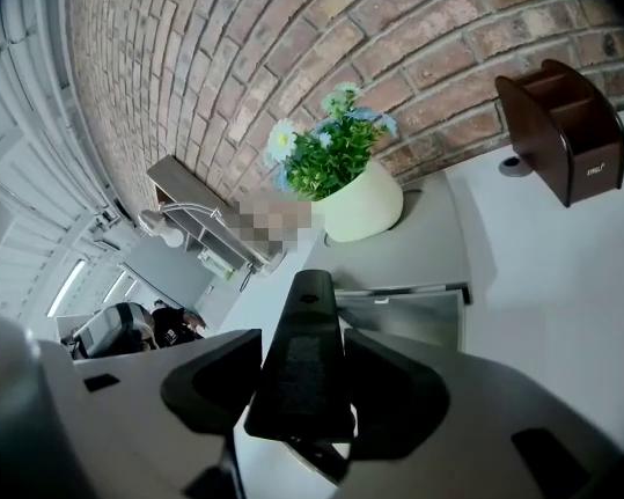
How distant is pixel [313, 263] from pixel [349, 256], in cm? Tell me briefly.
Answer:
The distance of pixel [349, 256] from pixel [313, 263] is about 7.5 centimetres.
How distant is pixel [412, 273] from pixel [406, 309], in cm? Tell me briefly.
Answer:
The distance of pixel [406, 309] from pixel [412, 273] is about 4.5 centimetres.
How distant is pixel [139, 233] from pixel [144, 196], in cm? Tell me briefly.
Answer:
The distance of pixel [144, 196] from pixel [139, 233] is about 239.0 centimetres.
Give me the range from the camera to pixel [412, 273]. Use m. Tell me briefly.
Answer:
The distance from the camera to pixel [412, 273] is 0.156 metres.
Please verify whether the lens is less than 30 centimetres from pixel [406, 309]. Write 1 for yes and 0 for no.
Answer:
1
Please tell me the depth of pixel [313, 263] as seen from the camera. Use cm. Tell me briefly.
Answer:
The distance from the camera to pixel [313, 263] is 29.7 centimetres.
